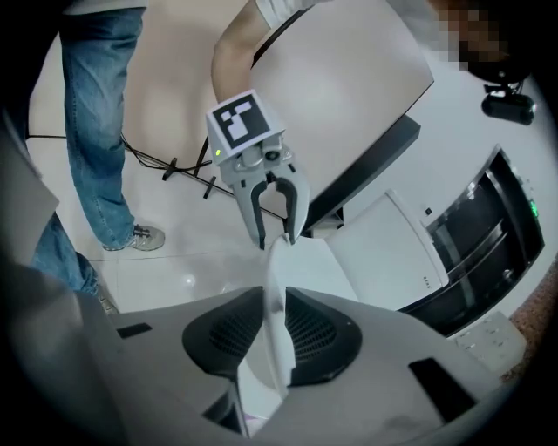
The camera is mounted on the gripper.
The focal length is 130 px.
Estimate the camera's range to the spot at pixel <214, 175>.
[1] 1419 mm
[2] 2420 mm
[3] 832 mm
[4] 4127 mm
[3] 832 mm
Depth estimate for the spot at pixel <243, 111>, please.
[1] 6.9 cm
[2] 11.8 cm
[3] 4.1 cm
[2] 11.8 cm
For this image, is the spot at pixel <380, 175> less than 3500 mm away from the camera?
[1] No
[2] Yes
[2] Yes
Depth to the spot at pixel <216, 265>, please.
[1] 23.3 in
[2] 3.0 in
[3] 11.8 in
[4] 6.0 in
[1] 23.3 in
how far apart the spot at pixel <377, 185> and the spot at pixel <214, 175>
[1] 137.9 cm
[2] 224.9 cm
[2] 224.9 cm
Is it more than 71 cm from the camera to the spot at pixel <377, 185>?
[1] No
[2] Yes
[2] Yes
